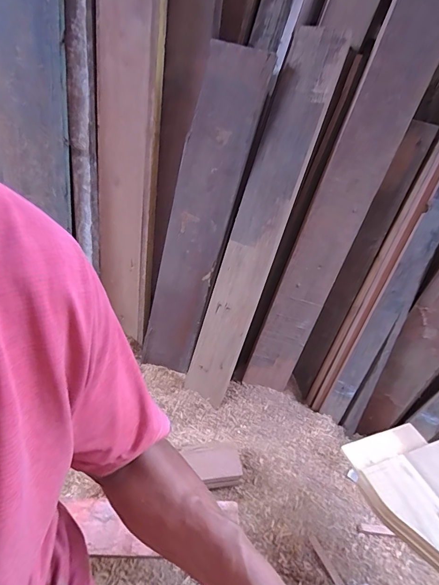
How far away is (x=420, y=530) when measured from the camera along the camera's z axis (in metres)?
0.498

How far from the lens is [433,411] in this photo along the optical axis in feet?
2.671

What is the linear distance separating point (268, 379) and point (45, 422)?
69.9cm

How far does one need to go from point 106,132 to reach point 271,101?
35.7 centimetres

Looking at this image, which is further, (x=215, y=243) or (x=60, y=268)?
(x=215, y=243)

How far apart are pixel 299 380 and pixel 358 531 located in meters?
0.341

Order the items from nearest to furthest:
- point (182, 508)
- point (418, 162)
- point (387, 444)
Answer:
point (182, 508), point (387, 444), point (418, 162)

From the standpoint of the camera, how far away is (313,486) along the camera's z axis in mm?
735

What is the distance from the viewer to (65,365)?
0.751 ft

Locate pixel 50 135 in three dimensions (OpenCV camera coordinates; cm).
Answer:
(-37.7, -35.1, 79.1)

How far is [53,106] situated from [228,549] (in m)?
0.854

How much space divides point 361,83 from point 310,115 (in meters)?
0.095

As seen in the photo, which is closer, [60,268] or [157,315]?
[60,268]

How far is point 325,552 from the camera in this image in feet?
2.129

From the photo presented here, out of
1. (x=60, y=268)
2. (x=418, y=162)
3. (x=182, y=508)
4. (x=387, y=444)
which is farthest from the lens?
(x=418, y=162)

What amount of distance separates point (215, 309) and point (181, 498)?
509mm

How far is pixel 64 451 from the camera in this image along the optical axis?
0.262m

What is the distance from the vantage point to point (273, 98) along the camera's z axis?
69.1 cm

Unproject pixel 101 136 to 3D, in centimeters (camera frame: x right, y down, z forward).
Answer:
(-26.0, -34.3, 78.3)

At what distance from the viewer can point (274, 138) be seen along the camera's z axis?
69.9 cm

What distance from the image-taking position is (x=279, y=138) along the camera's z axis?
688 millimetres

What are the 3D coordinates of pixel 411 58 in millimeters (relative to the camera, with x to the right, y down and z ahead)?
(306, -373, 571)

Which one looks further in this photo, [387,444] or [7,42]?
[7,42]
